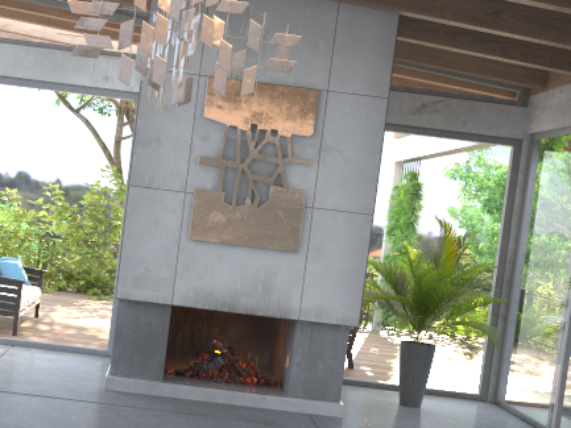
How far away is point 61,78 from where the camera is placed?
11.6 metres

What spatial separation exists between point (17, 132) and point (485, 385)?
5393 mm

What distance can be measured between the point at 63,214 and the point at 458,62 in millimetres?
4132

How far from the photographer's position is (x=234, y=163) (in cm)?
965

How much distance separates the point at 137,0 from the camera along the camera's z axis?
163 inches

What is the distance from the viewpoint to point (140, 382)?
9.62 metres

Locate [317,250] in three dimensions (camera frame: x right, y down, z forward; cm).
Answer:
(26, 31, 976)

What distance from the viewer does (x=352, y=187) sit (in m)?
9.79

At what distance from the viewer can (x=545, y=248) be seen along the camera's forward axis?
1118 centimetres

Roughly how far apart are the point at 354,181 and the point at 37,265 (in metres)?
3.66

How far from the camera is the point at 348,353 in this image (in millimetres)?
11968

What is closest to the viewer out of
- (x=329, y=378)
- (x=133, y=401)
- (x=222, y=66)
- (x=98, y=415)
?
(x=222, y=66)

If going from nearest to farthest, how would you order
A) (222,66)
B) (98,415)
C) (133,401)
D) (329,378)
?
(222,66) < (98,415) < (133,401) < (329,378)

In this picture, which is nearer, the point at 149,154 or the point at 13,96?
the point at 149,154

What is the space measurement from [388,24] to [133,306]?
10.3ft

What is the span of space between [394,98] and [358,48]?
7.29ft

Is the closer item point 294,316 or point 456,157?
point 294,316

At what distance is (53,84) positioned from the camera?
1161 cm

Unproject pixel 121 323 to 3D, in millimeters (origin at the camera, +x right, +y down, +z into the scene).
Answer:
(-1374, 920, 9736)

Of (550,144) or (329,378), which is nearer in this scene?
(329,378)

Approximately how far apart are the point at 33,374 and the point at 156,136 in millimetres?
2314

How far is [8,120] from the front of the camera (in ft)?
38.1

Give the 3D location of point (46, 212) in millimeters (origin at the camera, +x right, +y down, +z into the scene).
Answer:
(-2405, -17, 11652)
